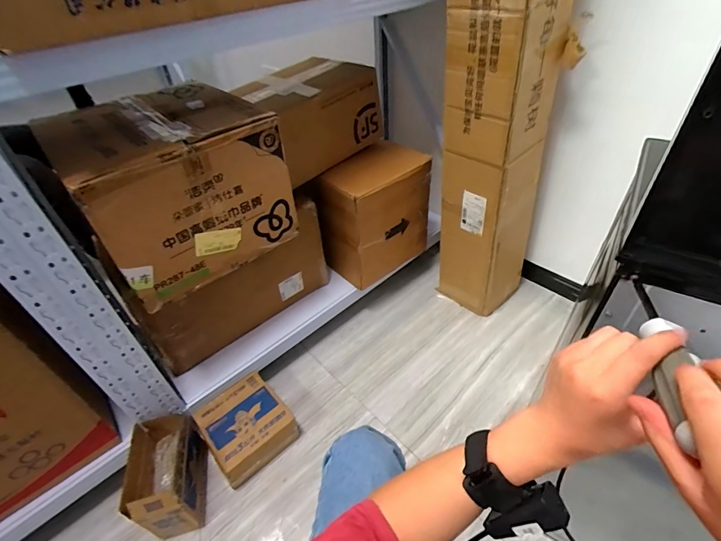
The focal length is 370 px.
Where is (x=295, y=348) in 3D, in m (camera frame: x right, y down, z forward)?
(-0.213, 0.255, 1.209)

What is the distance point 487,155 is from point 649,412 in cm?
85.4

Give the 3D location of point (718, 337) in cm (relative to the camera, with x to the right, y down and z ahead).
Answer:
(35.9, 6.7, 37.2)

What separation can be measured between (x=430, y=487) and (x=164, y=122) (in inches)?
32.62

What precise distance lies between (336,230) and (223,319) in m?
0.422

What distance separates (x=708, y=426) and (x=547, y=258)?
1.249 m

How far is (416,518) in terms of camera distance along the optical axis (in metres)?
0.337

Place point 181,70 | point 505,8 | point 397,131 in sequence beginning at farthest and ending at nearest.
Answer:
point 181,70
point 397,131
point 505,8

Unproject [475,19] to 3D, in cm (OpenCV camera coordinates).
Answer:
(25.3, -55.3, 81.8)

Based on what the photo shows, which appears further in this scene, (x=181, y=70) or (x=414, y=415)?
(x=181, y=70)

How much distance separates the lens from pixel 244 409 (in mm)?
1006

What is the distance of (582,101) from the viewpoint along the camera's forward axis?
1.091 m

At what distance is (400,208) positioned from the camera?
46.91 inches

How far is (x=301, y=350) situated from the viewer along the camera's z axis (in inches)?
48.85

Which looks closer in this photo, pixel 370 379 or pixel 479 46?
pixel 479 46

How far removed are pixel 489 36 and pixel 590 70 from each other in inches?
17.06

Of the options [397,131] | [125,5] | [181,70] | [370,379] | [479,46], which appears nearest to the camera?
[125,5]

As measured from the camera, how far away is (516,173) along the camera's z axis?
101.7 centimetres

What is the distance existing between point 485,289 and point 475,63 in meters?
0.692

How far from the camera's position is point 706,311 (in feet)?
1.213

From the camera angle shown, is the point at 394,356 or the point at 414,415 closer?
the point at 414,415

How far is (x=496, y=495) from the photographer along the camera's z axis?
1.062 feet

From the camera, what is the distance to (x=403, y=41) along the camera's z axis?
4.453 ft
